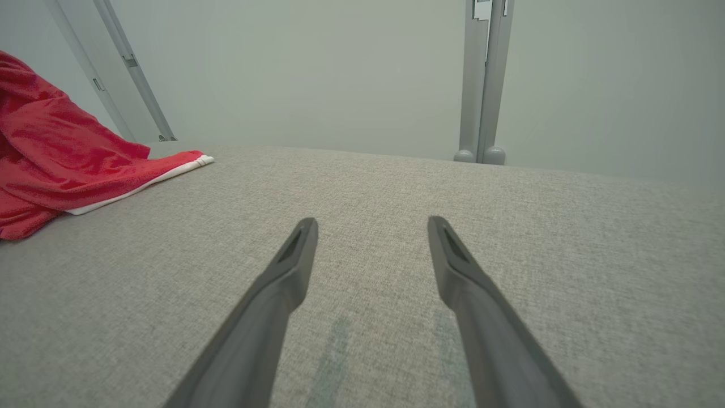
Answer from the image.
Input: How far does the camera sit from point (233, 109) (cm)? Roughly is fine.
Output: approximately 75 cm
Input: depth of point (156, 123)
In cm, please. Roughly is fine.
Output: approximately 90 cm
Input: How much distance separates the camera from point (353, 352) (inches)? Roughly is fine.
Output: approximately 5 in
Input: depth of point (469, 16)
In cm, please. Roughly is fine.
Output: approximately 43 cm
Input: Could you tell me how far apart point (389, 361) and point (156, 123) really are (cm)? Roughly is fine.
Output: approximately 109 cm
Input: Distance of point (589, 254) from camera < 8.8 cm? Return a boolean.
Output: false
